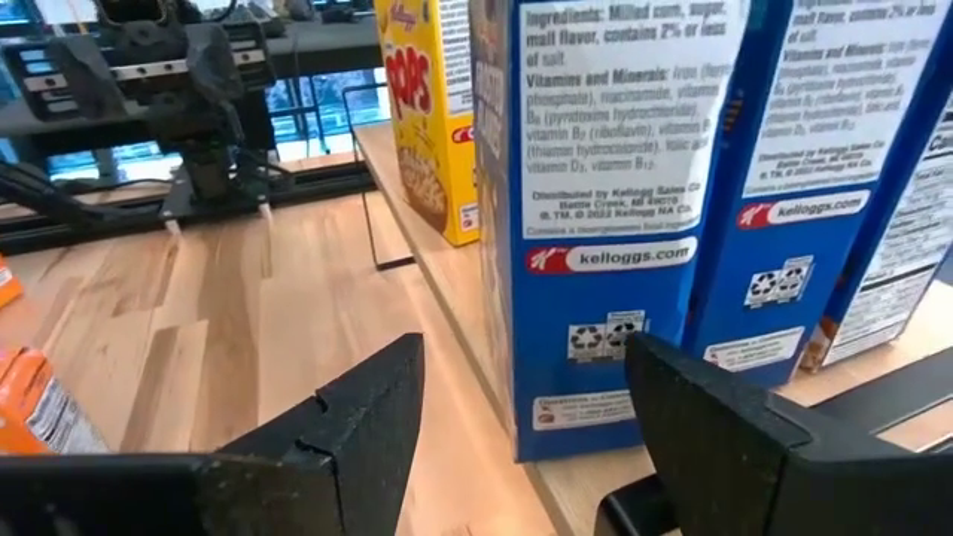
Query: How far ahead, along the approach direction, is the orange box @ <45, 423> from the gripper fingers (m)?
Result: 0.088 metres
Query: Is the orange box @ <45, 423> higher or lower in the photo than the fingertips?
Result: lower
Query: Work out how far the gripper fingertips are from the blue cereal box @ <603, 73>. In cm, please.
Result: 5.9 centimetres
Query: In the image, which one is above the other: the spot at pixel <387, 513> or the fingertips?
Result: the fingertips
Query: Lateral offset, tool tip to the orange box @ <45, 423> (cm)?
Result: left 21.7 centimetres
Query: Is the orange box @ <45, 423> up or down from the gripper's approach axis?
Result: down
